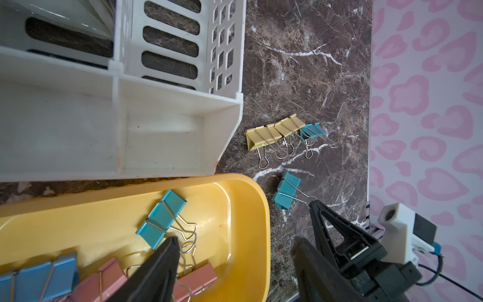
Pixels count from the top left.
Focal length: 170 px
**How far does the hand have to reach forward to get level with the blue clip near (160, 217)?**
around 6.5 cm

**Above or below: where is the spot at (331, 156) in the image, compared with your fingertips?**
above

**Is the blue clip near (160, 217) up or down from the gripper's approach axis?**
down

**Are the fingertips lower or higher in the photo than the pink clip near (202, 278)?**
higher

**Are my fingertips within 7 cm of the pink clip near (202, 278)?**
no

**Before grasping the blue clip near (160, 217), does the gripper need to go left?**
yes

